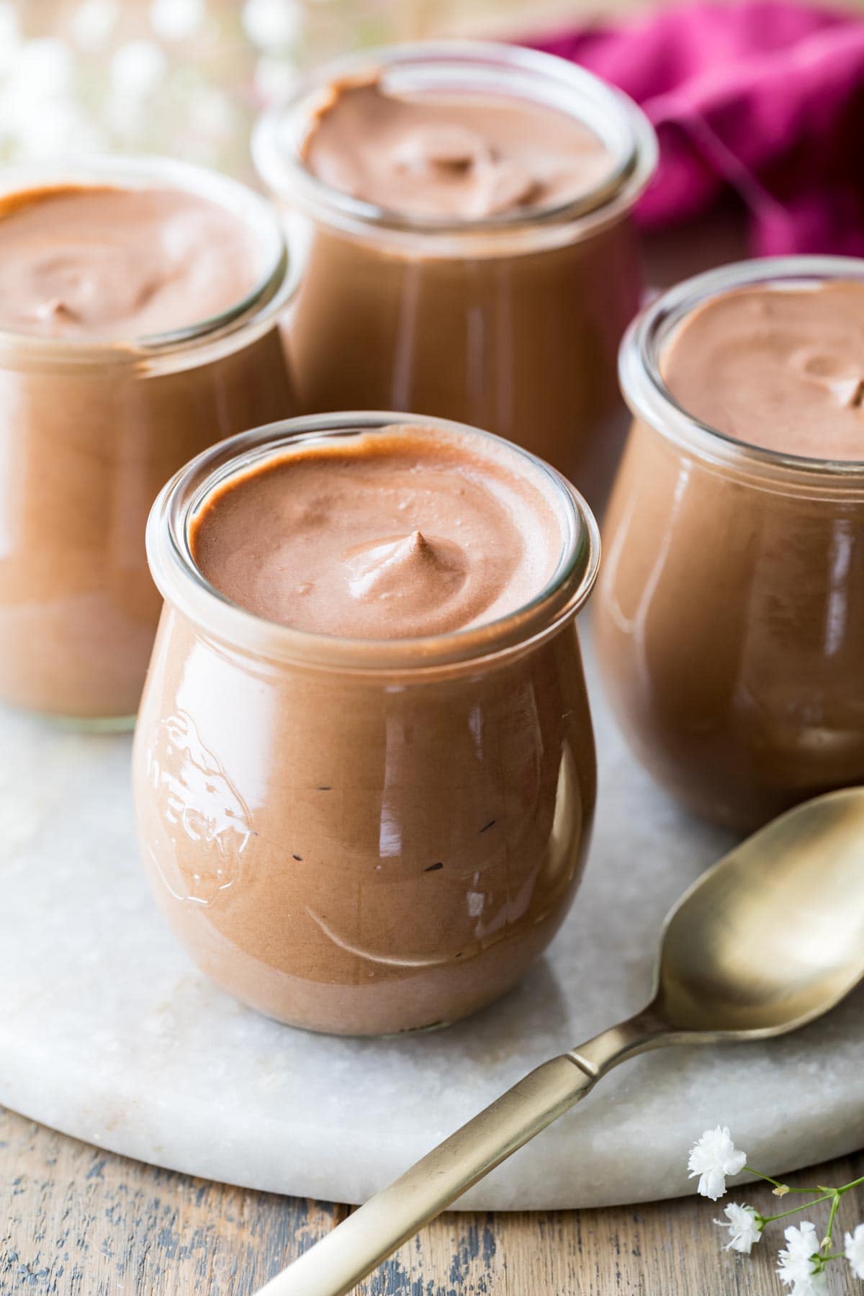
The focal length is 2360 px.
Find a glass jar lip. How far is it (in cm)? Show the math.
Pixel: (341, 648)
Endpoints: (147, 536), (593, 582)
Apparent size = √((593 − 147)² + (582 − 536)²) = 448 px
Physical size ≈ 6.9 cm
Distance from the camera = focal length × physical size / apparent size = 2360 × 6.9 / 448 = 36.3 cm
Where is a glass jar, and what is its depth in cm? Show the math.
Pixel: (361, 782)
Endpoints: (279, 424), (424, 1025)
Apparent size = √((424 − 279)² + (1025 − 424)²) = 618 px
Physical size ≈ 9.6 cm
Distance from the camera = focal length × physical size / apparent size = 2360 × 9.6 / 618 = 36.7 cm
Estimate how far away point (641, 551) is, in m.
0.422
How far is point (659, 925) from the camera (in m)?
0.422
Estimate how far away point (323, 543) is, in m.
0.377
